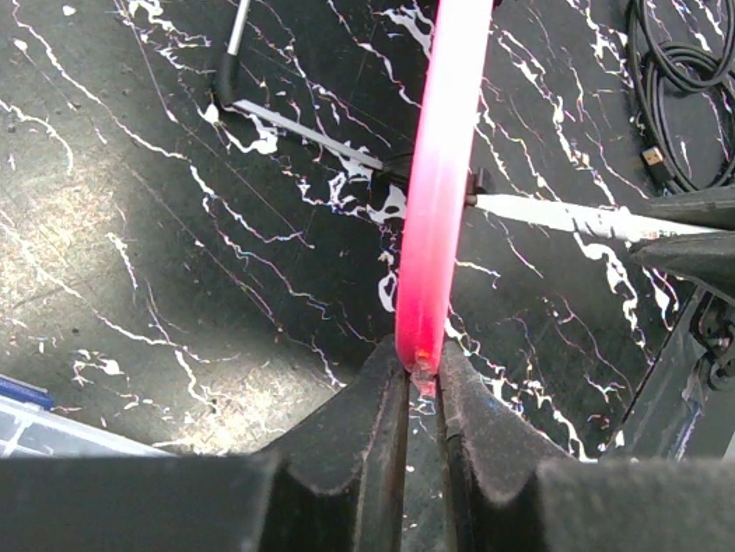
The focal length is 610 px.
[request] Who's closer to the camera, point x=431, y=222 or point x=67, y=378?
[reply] point x=431, y=222
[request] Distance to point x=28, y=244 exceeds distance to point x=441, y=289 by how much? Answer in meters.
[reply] ~0.162 m
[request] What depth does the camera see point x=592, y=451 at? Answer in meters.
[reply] ~0.418 m
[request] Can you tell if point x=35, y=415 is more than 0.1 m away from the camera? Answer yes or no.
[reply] yes
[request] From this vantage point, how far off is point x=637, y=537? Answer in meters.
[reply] ~0.030 m
